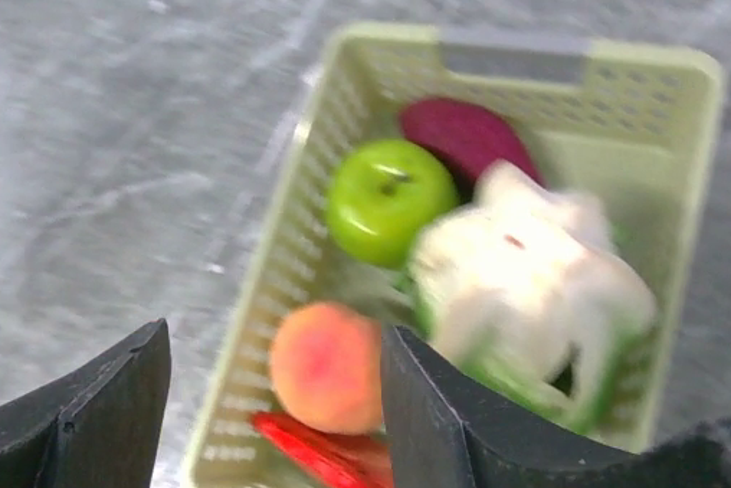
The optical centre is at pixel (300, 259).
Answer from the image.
**Question:** Please provide the x, y, z coordinates, in mm, of the green apple in a frame centered at the closed fingertips of the gripper and aligned with the camera (x right, y down, z forward).
**Answer:** (58, -57, 204)

